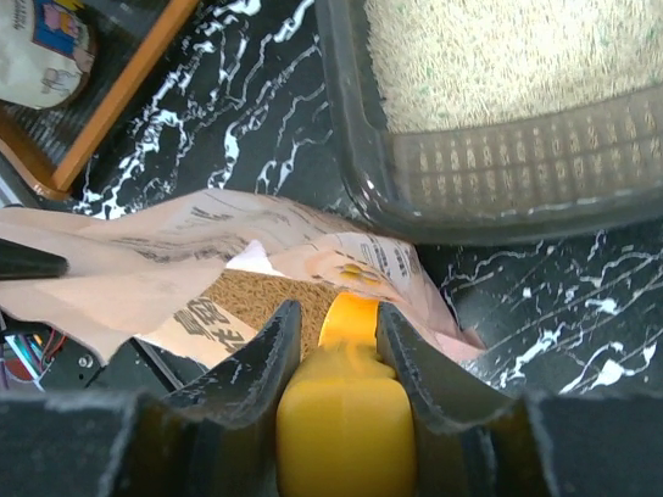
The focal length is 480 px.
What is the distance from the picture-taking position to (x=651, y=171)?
0.849 ft

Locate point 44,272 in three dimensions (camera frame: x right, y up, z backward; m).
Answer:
(-0.112, -0.009, -0.190)

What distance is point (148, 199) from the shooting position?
1.601 feet

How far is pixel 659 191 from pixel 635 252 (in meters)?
0.09

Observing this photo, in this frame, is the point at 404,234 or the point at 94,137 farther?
the point at 94,137

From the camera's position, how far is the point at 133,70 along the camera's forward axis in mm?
468

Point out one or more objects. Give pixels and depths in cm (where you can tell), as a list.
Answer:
- litter box (527, 188): 28.3 cm
- pig-printed bag (137, 279)
- yellow scoop (344, 444): 7.7 cm

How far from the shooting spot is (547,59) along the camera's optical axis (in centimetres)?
32.8

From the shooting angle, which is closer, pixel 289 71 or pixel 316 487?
pixel 316 487

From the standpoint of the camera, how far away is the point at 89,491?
3.2cm

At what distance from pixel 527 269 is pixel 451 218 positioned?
0.10m

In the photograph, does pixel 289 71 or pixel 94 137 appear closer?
pixel 289 71

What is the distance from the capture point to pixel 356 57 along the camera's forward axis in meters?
0.32

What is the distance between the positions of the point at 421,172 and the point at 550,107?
0.11 metres

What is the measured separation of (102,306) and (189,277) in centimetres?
3.3

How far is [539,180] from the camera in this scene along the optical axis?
0.921 feet

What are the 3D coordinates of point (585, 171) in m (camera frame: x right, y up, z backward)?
(0.148, 0.045, -0.272)

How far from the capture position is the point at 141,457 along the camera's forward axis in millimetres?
39
